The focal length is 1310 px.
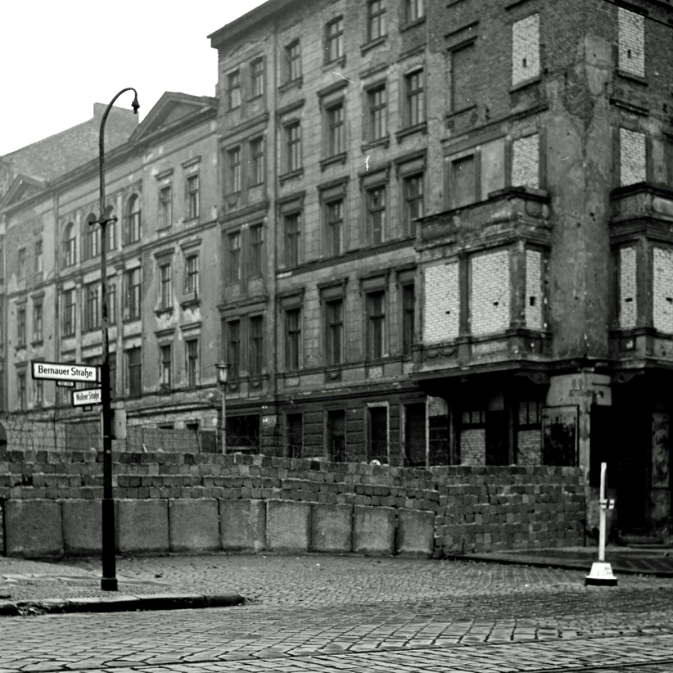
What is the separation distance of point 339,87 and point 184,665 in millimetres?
34336

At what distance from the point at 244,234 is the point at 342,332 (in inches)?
273

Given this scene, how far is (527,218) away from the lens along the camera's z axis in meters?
33.9

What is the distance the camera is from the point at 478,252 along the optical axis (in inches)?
1363

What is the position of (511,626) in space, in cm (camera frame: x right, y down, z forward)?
(177, 292, 1320)

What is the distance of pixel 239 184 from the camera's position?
46.9 meters

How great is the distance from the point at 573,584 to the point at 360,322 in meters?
20.6

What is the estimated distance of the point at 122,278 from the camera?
54.4m

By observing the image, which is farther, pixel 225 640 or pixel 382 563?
pixel 382 563

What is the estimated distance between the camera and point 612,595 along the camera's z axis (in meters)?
18.1

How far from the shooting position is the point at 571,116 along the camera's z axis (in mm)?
34156

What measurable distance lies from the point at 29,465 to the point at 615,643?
1361cm

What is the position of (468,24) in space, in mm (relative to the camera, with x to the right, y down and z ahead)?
(3753, -8898, 37344)

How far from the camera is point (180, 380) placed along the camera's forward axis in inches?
1943

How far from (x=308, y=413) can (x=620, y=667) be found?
3257cm

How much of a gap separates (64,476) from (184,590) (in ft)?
23.7

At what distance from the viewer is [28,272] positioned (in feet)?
208

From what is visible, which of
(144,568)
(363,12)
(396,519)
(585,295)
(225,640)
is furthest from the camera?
(363,12)

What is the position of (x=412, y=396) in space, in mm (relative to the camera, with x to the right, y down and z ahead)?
(2224, 1754, 38125)

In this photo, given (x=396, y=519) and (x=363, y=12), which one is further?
(x=363, y=12)

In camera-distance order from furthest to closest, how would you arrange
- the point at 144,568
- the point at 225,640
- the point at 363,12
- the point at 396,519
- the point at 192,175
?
the point at 192,175
the point at 363,12
the point at 396,519
the point at 144,568
the point at 225,640

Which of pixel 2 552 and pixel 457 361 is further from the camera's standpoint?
pixel 457 361

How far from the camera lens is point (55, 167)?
216 ft
